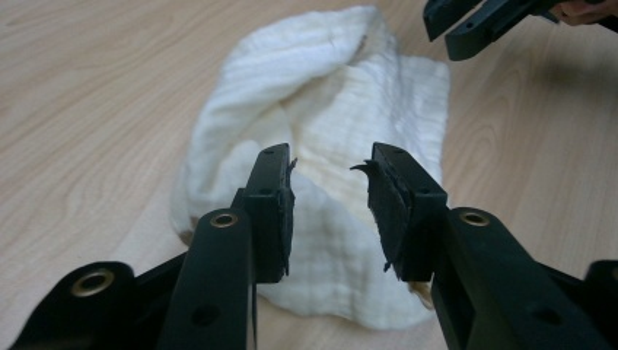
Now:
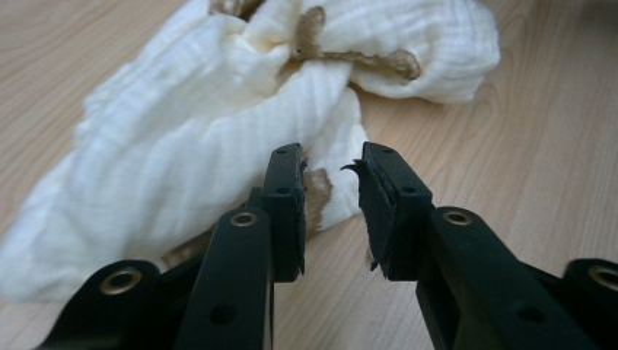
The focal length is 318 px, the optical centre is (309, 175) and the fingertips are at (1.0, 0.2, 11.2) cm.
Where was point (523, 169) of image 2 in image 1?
[516, 197]
